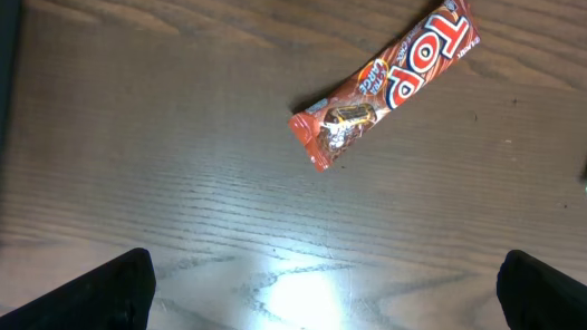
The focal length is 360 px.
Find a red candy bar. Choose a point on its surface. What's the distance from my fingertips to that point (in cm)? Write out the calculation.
Where the fingertips would meet: pixel (320, 270), depth ≈ 9.5 cm
Red candy bar: pixel (337, 119), depth ≈ 28.1 cm
Ahead = object depth - fingertip depth = 28.1 - 9.5 = 18.6 cm
Right of the fingertips ≈ 1.1 cm
Down from the fingertips ≈ -5.1 cm
Distance = √(ahead² + right² + down²) = √(18.6² + 1.1² + (-5.1)²) = 19.3 cm
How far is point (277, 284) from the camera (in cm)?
32.3
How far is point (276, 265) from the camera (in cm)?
32.0
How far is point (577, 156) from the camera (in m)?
0.33
